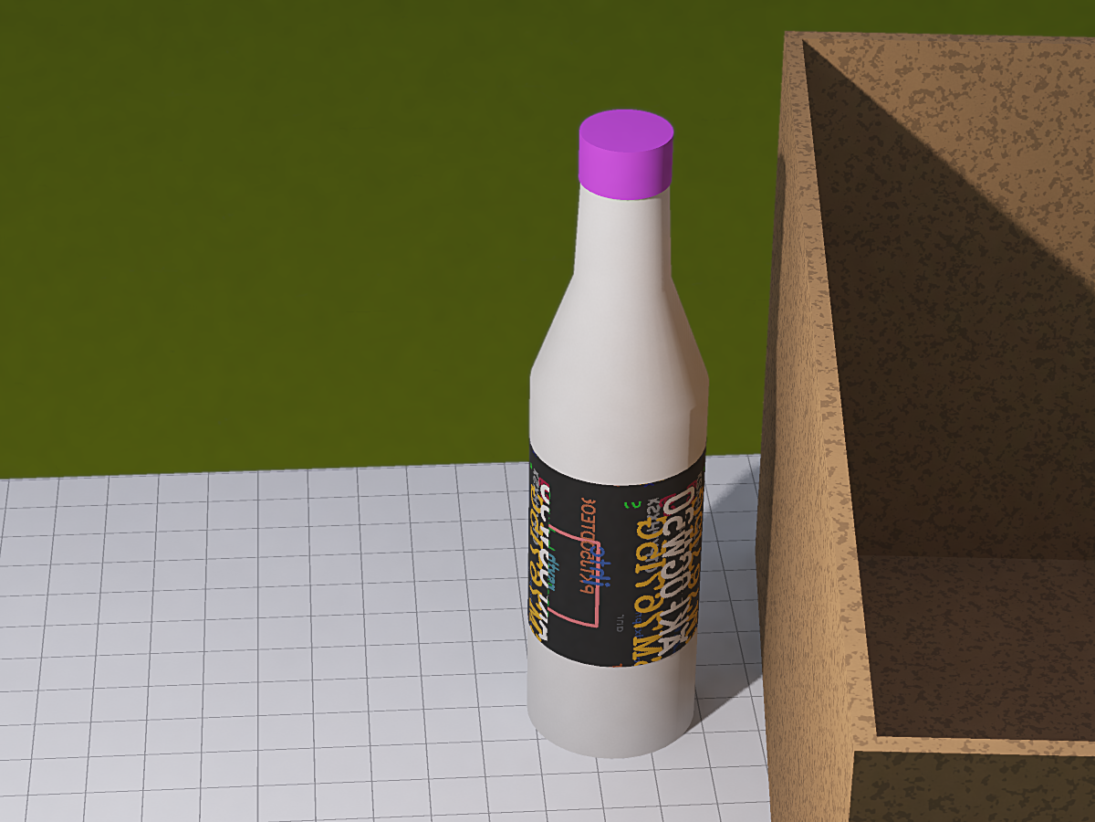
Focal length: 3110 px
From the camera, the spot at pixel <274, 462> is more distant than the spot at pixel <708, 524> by 62.3 in.
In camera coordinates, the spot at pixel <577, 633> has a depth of 42.0 in.
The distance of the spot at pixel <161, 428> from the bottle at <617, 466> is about 73.1 in.
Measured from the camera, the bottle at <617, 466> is 40.4 in away.
